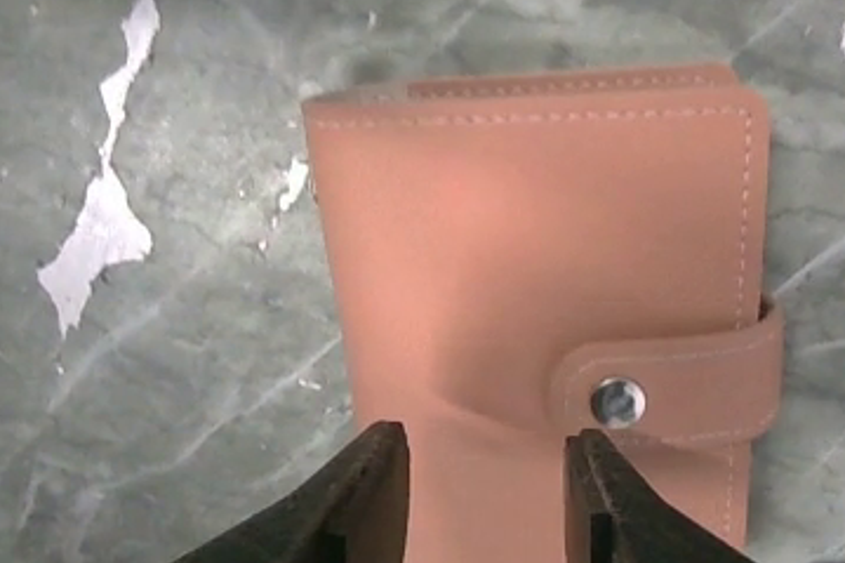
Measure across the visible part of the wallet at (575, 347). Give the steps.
Physical span ≈ 8.0 cm
Opposite edges: (346, 364), (783, 333)
Span in the image = sqrt((783 - 346)^2 + (364 - 333)^2) = 438 px
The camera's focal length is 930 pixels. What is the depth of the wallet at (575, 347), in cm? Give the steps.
Distance = focal length * physical span / span in the image = 930 * 8.0 / 438 = 17.0 cm
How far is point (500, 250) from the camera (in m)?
0.156
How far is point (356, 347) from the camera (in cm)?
17.3
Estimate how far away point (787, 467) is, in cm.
19.2
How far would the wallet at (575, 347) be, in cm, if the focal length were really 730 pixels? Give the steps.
Distance = focal length * physical span / span in the image = 730 * 8.0 / 438 = 13.3 cm
